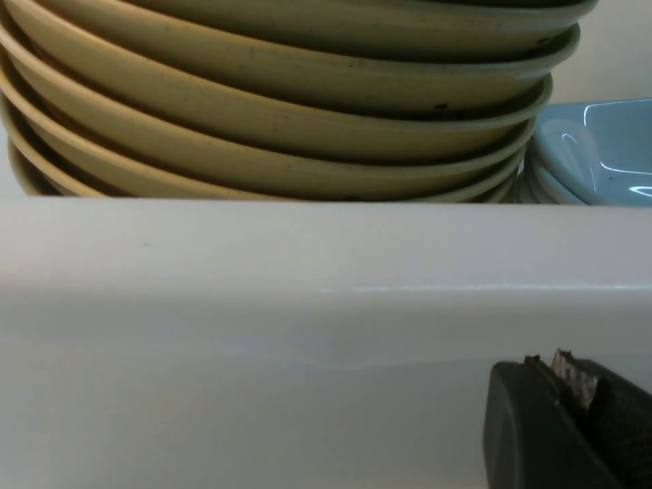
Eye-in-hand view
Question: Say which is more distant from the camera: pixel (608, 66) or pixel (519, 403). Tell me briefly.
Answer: Ranking pixel (608, 66) and pixel (519, 403) by depth, the farther comes out as pixel (608, 66).

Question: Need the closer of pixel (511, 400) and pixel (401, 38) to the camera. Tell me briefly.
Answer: Weighing pixel (511, 400) against pixel (401, 38) for camera distance, the nearer is pixel (511, 400).

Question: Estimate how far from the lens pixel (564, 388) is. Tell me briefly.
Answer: Pixel (564, 388) has a depth from the camera of 104 mm.

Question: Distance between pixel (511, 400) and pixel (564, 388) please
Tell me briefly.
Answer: From pixel (511, 400) to pixel (564, 388) it is 12 mm.

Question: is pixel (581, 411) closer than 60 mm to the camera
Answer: Nope.

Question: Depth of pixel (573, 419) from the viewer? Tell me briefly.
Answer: From where the picture was taken, pixel (573, 419) is about 102 mm away.

